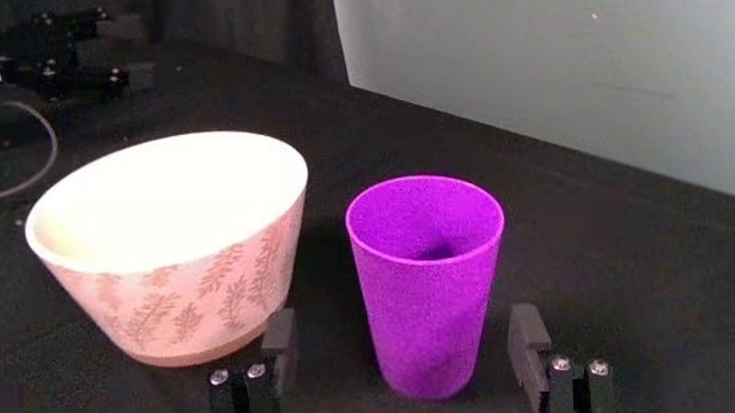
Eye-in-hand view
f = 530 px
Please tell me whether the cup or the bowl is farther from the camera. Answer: It would be the bowl.
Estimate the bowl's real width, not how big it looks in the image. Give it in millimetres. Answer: I'd say 115 millimeters.
